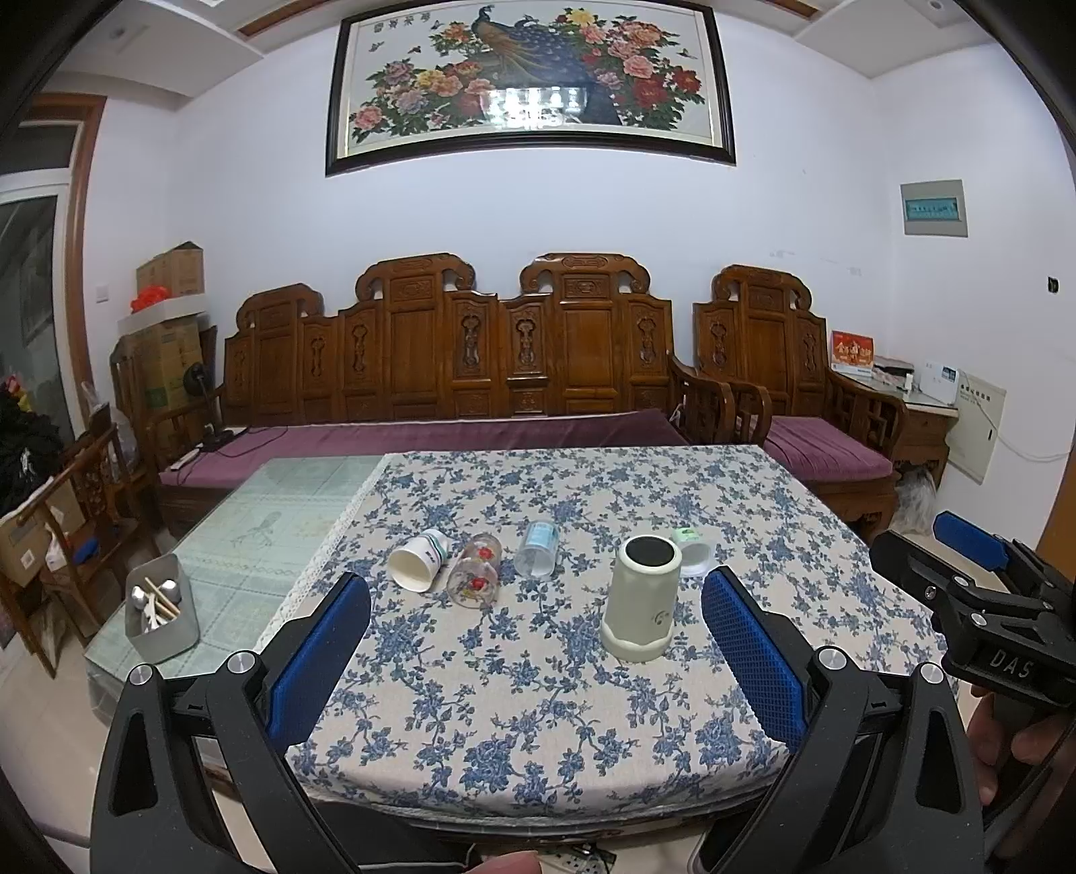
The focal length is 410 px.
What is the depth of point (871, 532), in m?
1.19
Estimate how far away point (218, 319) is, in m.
1.62
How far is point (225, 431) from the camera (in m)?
1.54
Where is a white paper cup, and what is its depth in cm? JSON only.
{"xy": [416, 563], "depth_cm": 54.9}
